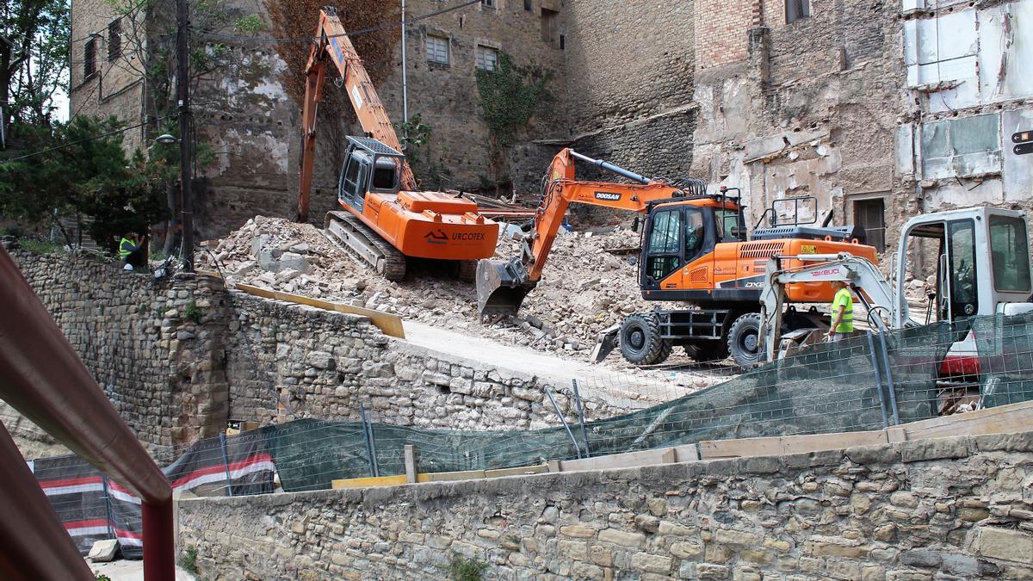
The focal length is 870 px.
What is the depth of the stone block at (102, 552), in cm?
968.8
